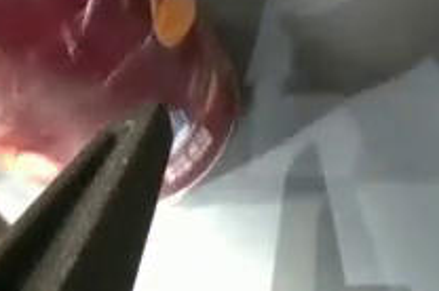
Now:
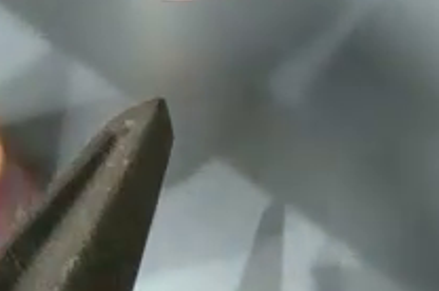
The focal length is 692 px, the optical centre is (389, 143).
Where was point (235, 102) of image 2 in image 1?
out of view
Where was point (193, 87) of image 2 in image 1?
out of view
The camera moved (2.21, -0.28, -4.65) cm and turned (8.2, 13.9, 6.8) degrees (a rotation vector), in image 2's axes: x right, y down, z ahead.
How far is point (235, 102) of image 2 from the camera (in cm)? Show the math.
Same point in image 1: out of view, so can't triangulate
Estimated depth ~ 28.9 cm
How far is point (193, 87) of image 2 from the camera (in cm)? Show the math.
Same point in image 1: out of view, so can't triangulate
Estimated depth ~ 28.7 cm
